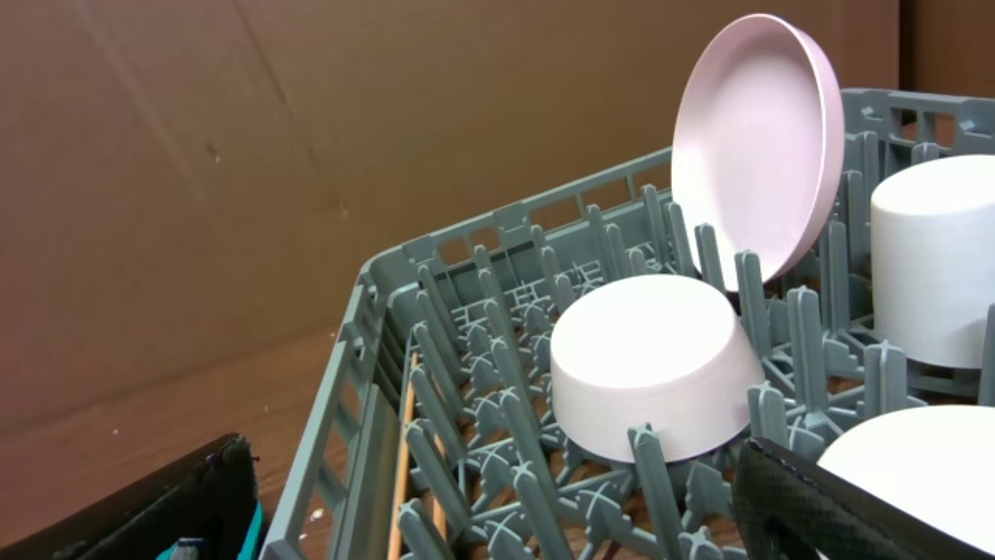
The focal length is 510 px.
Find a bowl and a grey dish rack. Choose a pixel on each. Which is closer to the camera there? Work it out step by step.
Bowl: pixel (655, 358), depth ~ 24.7 cm
Grey dish rack: pixel (464, 313), depth ~ 51.5 cm
Depths: 24.7 < 51.5
Answer: bowl
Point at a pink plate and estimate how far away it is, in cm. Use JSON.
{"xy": [757, 133], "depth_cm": 36.0}
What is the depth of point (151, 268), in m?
0.604
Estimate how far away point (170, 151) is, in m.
0.547
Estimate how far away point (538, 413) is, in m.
0.372
